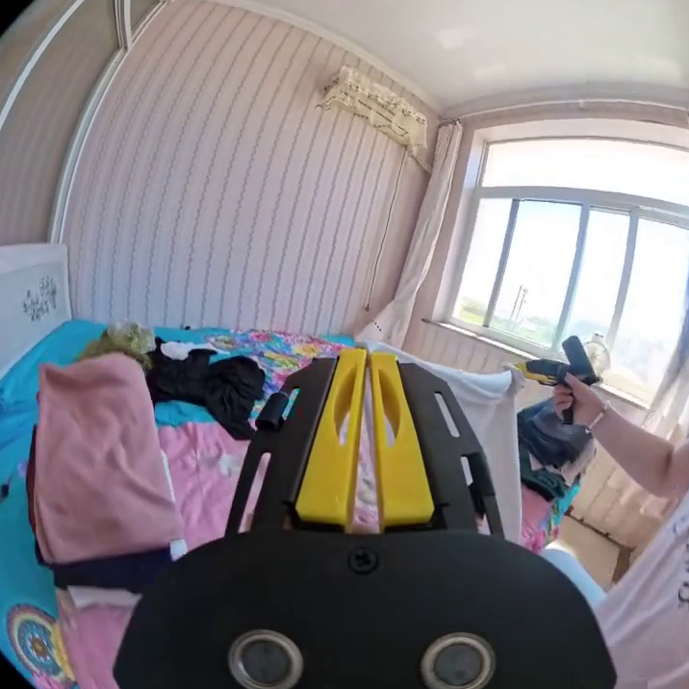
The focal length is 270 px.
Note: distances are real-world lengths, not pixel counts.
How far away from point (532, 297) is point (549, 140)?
1.666 metres

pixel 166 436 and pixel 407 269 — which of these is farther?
pixel 407 269

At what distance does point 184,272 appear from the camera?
5.919ft

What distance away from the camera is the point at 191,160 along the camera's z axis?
60.03 inches

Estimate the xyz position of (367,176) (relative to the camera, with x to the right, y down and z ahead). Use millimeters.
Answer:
(182, -1579, 2276)

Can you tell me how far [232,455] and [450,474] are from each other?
878mm

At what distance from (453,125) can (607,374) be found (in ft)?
9.557

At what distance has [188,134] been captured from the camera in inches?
55.85

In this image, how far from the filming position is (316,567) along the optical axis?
0.044 m

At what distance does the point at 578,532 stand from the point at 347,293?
9.513ft

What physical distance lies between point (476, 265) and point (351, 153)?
1.633m

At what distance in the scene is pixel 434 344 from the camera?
2579mm

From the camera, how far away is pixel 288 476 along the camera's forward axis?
6.8cm

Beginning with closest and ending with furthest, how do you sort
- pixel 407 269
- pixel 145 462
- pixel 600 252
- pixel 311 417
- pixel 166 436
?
pixel 311 417 → pixel 145 462 → pixel 166 436 → pixel 600 252 → pixel 407 269

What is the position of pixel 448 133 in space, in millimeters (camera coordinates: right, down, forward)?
(1087, -2349, 2324)

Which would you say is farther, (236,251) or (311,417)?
(236,251)

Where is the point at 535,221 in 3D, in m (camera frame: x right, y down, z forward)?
(1.718, -1.145, 1.948)

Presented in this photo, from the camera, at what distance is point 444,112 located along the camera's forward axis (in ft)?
7.657

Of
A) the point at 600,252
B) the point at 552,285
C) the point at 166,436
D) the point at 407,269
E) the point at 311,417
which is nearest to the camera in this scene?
the point at 311,417

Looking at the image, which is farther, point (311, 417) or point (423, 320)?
point (423, 320)

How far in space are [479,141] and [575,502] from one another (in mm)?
3597

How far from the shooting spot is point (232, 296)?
2.054 meters

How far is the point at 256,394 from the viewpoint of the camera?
1.230 meters
